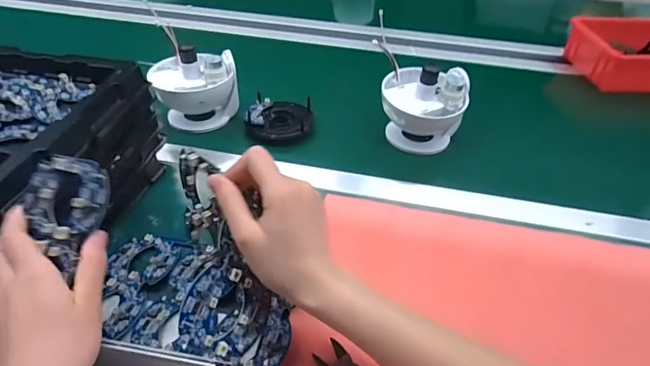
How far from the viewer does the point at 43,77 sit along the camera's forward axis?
509mm

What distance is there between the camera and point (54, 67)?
1.666ft

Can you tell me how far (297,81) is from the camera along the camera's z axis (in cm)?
102.8

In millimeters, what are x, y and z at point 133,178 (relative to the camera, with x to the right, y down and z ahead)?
(-229, -6, 519)

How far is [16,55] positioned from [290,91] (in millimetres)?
607

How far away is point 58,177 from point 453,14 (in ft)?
5.055

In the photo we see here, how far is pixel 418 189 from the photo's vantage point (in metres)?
0.583

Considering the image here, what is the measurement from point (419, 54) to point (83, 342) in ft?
2.493

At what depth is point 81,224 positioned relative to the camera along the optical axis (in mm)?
333

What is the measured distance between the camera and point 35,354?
277mm

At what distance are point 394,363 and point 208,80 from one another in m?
0.468

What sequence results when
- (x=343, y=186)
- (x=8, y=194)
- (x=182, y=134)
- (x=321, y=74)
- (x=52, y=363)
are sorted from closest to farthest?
1. (x=52, y=363)
2. (x=8, y=194)
3. (x=343, y=186)
4. (x=182, y=134)
5. (x=321, y=74)

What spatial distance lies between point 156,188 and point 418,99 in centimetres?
37.0

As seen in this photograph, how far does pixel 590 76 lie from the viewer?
2.736 ft

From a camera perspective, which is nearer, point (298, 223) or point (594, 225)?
point (298, 223)

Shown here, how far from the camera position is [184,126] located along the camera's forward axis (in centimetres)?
66.0

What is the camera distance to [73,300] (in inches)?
12.01

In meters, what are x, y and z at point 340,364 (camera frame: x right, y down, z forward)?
(0.012, 0.151, 0.361)

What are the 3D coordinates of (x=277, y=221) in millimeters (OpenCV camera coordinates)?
(-34, 28, 314)

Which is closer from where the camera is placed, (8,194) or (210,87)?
(8,194)

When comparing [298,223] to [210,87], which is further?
[210,87]

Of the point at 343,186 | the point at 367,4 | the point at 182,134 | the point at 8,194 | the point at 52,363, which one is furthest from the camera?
the point at 367,4

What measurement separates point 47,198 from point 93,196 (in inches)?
1.47
